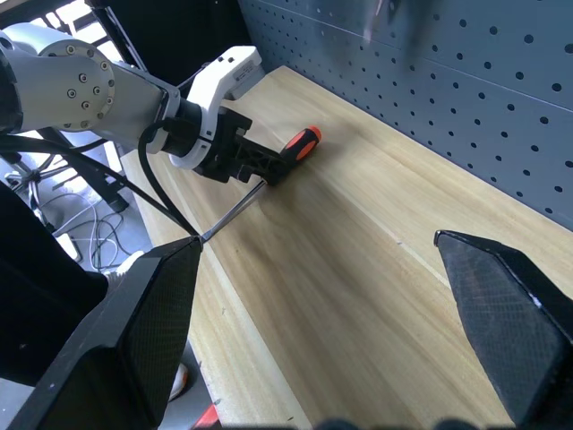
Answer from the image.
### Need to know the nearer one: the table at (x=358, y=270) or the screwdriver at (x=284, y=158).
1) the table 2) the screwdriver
1) the table

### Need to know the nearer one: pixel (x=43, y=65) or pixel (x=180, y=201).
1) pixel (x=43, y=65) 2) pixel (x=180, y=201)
1) pixel (x=43, y=65)

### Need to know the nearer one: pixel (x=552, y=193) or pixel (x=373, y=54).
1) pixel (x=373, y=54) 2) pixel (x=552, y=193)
2) pixel (x=552, y=193)

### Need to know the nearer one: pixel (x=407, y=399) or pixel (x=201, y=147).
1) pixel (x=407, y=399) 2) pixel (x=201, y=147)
1) pixel (x=407, y=399)

